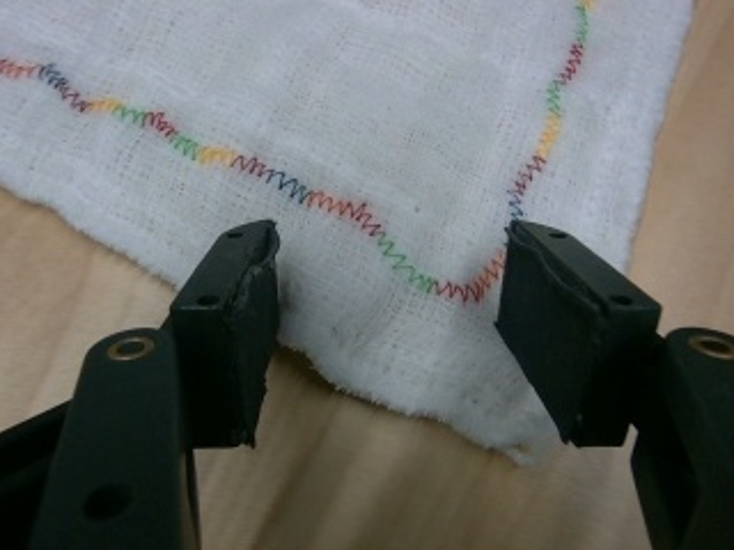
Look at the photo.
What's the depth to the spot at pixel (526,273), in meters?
~0.089m

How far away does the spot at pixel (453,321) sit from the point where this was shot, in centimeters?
~10.9cm

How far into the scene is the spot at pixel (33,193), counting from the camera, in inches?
~4.6in

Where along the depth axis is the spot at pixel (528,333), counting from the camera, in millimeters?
~89mm

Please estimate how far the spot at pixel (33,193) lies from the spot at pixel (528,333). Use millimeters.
~117mm

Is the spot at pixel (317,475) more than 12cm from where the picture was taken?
No

